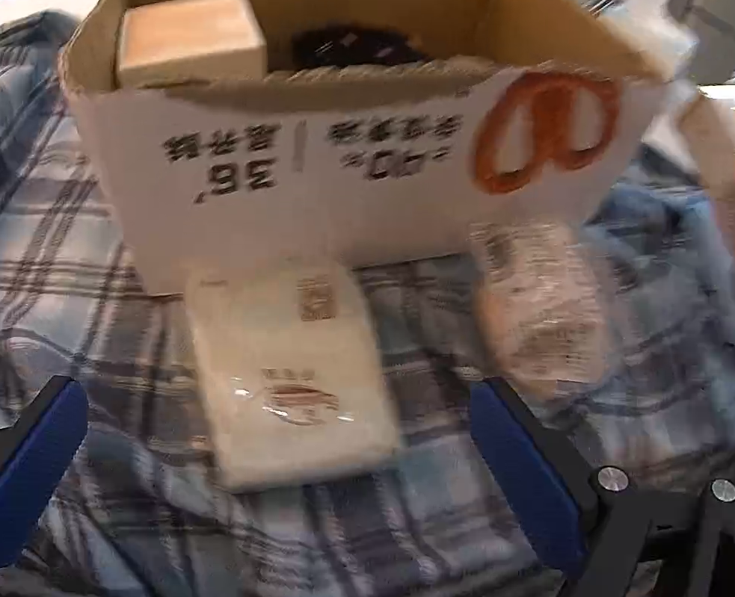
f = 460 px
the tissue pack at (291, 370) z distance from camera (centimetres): 13.8
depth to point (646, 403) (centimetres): 18.1
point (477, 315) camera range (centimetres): 18.5
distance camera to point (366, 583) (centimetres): 11.7
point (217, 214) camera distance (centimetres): 13.2
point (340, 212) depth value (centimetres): 14.9
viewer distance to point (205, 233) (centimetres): 13.8
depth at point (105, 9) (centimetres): 11.5
